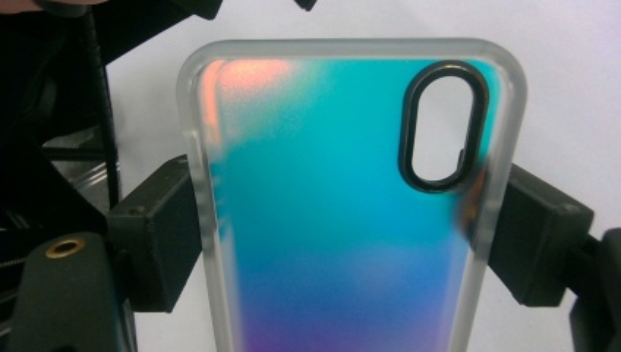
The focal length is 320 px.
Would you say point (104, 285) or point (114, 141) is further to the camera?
point (114, 141)

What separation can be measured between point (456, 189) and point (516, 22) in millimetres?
274

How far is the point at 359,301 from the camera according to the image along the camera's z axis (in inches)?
3.18

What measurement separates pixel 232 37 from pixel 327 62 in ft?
1.13

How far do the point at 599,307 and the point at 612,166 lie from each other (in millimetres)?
193

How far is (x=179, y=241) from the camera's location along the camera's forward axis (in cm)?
7.6

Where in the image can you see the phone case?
(344,220)

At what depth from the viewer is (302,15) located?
34.9cm

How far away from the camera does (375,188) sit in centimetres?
7.3

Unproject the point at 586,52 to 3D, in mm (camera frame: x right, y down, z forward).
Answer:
(207, -93, 237)

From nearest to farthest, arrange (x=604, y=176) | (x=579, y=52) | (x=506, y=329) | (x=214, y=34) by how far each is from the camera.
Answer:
1. (x=506, y=329)
2. (x=604, y=176)
3. (x=579, y=52)
4. (x=214, y=34)

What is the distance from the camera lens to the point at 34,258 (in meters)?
0.06

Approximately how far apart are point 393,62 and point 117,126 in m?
0.37

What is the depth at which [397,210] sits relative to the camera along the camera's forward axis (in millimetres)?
73

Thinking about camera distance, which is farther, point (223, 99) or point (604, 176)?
point (604, 176)

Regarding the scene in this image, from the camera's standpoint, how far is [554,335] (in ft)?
0.55

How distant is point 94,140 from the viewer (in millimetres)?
1298

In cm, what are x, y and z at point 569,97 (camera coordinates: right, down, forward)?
(18.4, -5.6, 22.4)
